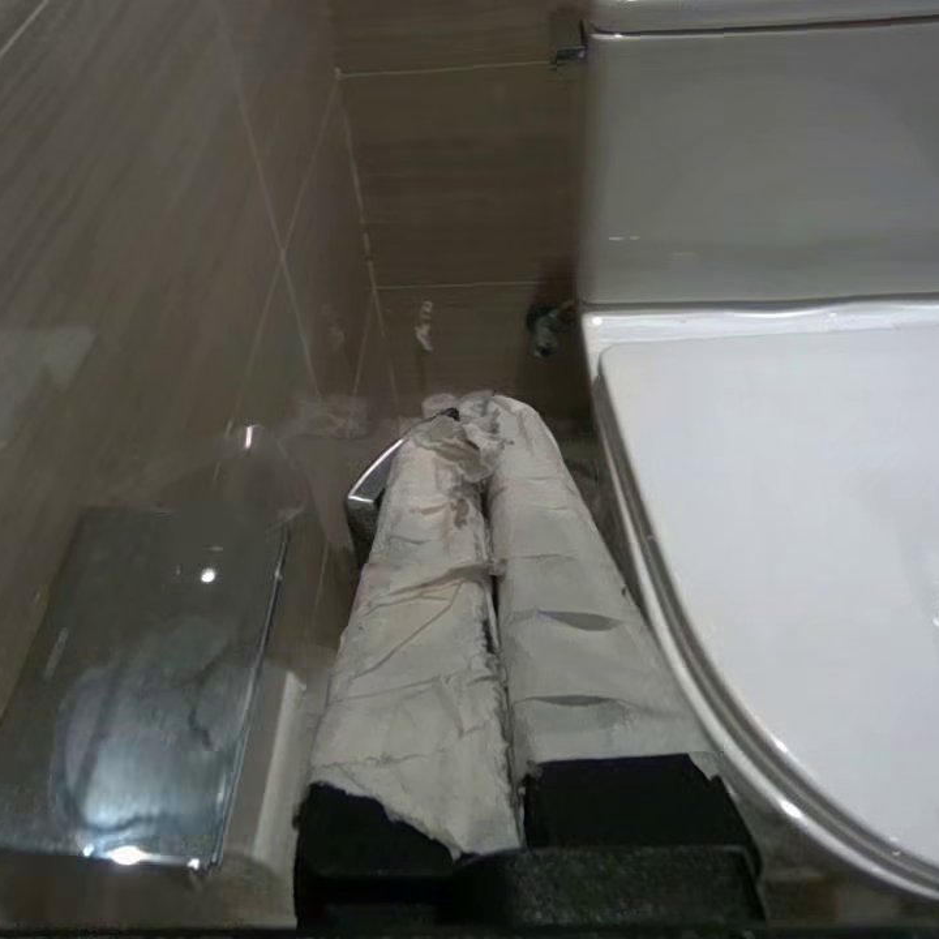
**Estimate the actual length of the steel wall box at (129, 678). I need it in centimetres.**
16.1 centimetres

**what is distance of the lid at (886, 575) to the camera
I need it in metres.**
0.622 metres

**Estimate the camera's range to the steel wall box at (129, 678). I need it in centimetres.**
35.5 centimetres

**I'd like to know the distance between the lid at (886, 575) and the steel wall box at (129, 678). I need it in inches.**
21.3 inches

